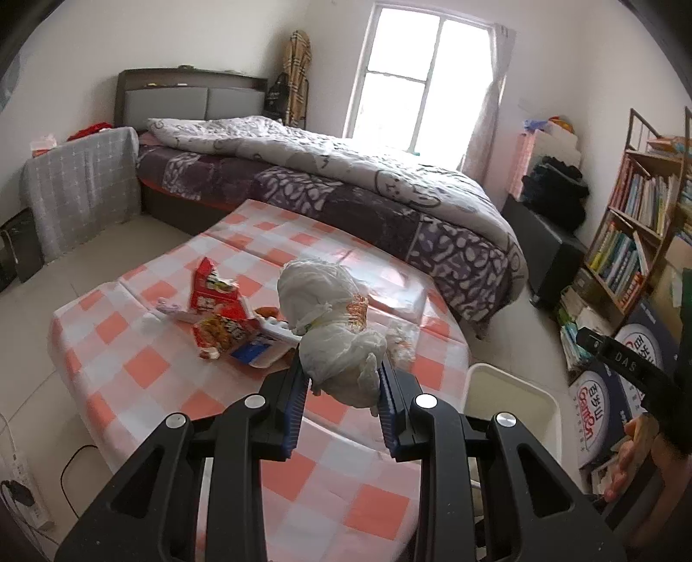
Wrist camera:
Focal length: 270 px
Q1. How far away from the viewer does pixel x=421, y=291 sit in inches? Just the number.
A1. 21.9

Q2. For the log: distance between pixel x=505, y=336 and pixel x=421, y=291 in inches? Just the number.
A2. 24.1

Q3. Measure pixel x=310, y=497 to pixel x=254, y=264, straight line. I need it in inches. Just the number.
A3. 16.6

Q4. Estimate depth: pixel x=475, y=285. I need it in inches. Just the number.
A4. 23.7

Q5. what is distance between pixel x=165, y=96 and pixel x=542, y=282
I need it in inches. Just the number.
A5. 97.8

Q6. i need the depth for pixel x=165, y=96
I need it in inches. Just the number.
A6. 44.2

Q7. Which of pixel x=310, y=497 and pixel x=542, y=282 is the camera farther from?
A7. pixel x=542, y=282

